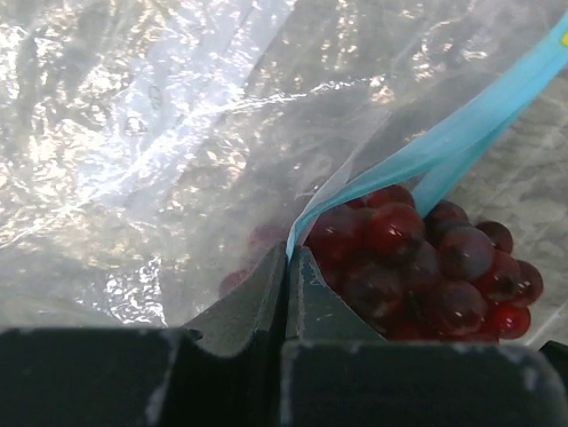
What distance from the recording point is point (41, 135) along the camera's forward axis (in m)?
0.20

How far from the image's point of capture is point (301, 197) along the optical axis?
21.2 cm

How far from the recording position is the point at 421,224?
15.4 cm

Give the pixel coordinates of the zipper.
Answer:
(484, 113)

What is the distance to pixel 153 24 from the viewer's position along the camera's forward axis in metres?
0.19

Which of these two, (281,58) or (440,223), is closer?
(440,223)

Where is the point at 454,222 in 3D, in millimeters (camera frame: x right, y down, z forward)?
(66, 4, 170)

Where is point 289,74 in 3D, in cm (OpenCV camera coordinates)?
(0.3, -6.1, 19.6)

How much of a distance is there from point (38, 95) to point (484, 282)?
7.77 inches

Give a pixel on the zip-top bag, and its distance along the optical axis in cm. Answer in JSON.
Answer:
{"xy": [141, 119], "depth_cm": 19.9}

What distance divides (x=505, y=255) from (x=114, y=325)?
18.4 cm

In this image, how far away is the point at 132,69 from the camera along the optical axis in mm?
193

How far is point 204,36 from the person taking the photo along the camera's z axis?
0.19 metres

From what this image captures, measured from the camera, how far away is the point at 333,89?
0.20 metres

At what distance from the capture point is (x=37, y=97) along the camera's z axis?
0.20 m

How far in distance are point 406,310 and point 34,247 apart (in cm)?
17.1

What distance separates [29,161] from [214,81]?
3.53 inches

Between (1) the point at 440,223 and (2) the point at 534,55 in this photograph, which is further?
(2) the point at 534,55

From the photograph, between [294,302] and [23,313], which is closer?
[294,302]
